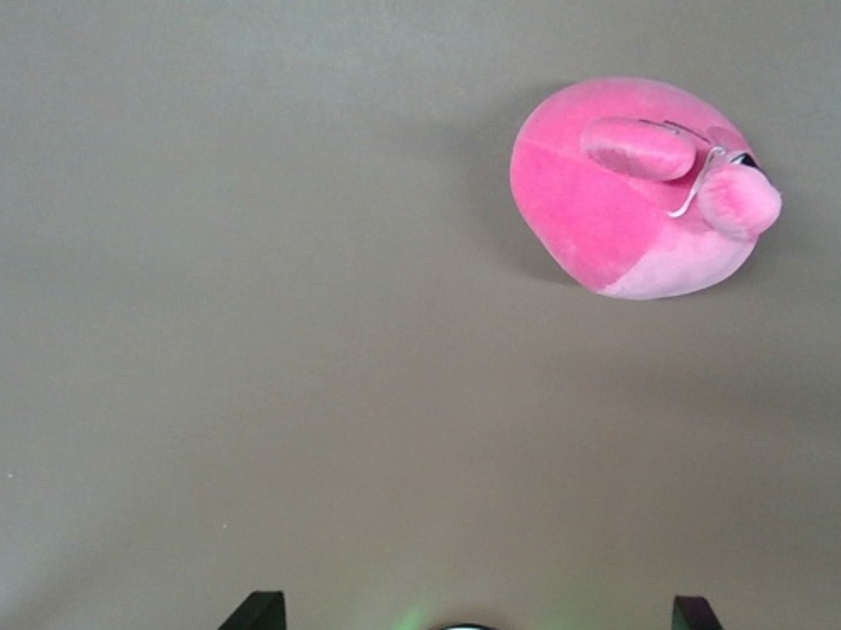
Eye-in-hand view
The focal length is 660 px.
Q1. If one were laid flat on top of the other, which could completely hide the other from above, the pink toy at (640, 188) or the floppy ear at (637, 147)?
A1. The pink toy

Q2. Which one would be too big for the other's tight-fitting case, the floppy ear at (637, 147) or the pink toy at (640, 188)?
A2. The pink toy

